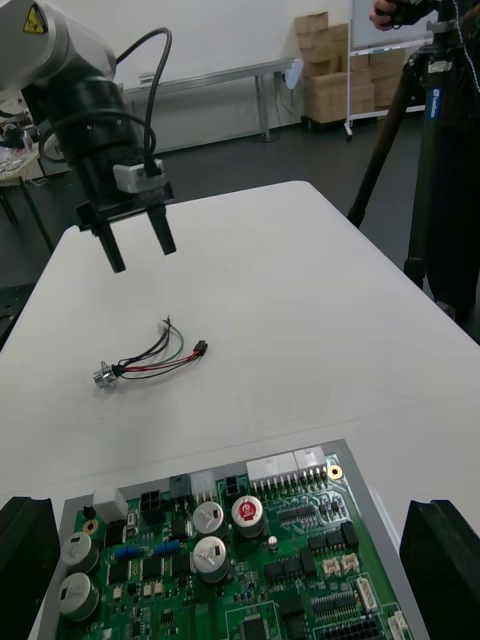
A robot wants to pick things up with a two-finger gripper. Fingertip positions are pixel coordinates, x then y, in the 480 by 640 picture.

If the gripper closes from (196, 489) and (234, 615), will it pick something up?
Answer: Yes

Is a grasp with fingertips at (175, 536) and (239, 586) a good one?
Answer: Yes

